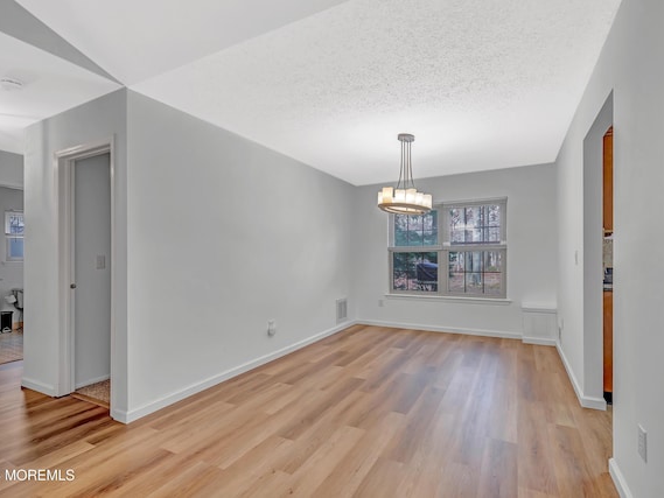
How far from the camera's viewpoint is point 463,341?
507cm

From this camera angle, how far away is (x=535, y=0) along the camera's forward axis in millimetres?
1808

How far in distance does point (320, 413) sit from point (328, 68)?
8.52ft

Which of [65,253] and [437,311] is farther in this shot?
[437,311]

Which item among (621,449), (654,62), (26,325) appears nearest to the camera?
(654,62)

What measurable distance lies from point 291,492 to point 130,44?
111 inches

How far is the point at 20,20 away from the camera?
2066 mm

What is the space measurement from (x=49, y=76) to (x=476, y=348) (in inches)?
203

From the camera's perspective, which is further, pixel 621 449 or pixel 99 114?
pixel 99 114

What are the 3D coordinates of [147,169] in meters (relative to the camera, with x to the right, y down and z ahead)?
(-1.48, -0.64, 2.84)

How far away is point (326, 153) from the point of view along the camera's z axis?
449 cm

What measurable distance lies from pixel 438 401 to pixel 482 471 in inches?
38.5

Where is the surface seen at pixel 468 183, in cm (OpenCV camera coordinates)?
(216, -103, 558)

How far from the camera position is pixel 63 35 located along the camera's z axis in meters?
2.22

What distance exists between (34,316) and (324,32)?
358 centimetres

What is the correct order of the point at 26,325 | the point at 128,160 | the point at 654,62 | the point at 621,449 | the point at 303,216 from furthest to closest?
the point at 303,216 > the point at 26,325 > the point at 128,160 > the point at 621,449 > the point at 654,62

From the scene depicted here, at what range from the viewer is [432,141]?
4.01 meters

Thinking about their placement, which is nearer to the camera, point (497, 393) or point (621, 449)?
point (621, 449)

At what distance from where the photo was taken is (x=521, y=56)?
7.58 ft

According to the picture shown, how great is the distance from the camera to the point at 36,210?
3291 millimetres

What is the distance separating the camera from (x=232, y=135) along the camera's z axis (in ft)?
12.1

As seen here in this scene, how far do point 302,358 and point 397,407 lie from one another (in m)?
1.62

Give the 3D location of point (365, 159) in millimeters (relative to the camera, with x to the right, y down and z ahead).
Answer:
(455, -1205, 4735)
